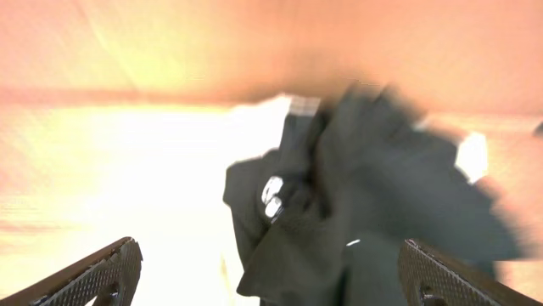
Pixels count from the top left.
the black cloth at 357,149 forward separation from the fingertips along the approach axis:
16.6 centimeters
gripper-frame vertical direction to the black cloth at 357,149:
down
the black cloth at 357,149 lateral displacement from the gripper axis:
8.3 centimeters to the right
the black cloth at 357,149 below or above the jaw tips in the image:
above
